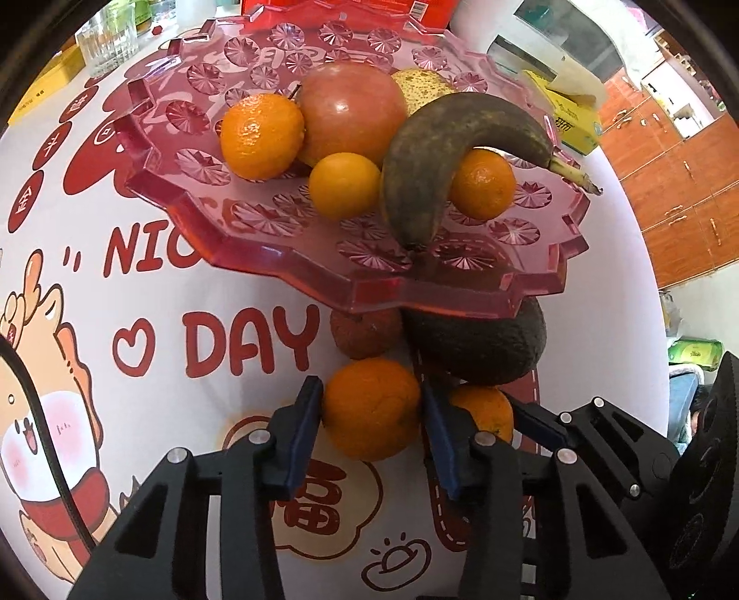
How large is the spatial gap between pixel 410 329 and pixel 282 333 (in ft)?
0.20

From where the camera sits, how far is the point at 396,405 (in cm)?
10.3

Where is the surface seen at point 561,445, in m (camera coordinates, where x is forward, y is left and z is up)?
(0.112, -0.102, -0.070)

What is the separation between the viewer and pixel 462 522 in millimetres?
136

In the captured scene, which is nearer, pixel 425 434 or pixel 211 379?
pixel 211 379

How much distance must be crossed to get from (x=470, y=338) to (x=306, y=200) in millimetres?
96

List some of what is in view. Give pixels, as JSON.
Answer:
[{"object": "black cable", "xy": [46, 443]}]

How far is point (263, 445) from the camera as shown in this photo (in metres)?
0.07

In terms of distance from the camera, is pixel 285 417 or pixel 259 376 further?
pixel 259 376

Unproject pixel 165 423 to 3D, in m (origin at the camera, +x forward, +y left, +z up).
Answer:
(0.106, 0.100, -0.054)

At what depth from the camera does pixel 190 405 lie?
4.44 inches

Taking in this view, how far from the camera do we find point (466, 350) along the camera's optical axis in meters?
0.12

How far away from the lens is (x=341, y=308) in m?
0.07

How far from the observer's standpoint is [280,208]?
0.11 m

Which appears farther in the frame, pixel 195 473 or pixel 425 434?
pixel 425 434

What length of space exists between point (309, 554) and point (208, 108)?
252mm

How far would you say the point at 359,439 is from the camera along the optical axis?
100mm

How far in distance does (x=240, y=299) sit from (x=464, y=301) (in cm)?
10.4
